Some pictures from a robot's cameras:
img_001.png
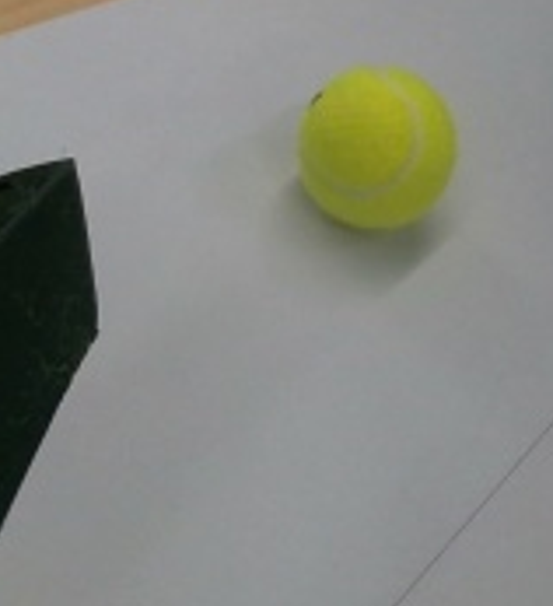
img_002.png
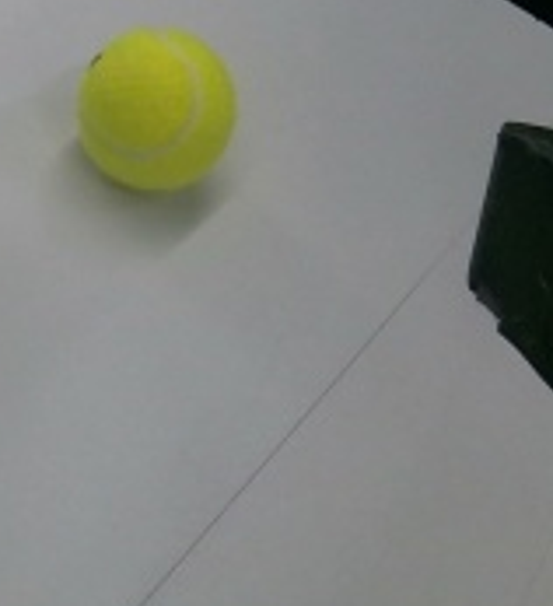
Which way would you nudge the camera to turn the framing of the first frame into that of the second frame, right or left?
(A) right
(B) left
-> A
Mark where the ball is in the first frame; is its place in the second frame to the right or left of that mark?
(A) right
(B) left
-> B
